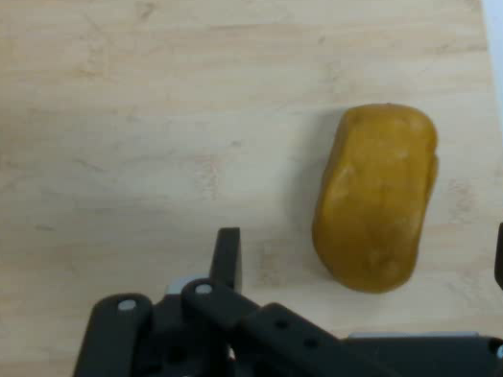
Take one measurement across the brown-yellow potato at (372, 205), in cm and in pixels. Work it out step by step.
Physical span ≈ 8.4 cm
Opposite edges: (352, 289), (397, 104)
Span in pixels = √((397 − 352)² + (289 − 104)²) = 190 px
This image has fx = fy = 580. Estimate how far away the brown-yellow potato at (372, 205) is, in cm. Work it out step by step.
Depth = focal length × physical span / span in pixels = 580 × 8.4 / 190 = 25.6 cm
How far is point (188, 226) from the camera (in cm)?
27.6
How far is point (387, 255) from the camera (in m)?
0.244
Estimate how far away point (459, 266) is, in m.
0.278
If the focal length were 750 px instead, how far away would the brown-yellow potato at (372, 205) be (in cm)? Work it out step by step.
Depth = focal length × physical span / span in pixels = 750 × 8.4 / 190 = 33.2 cm
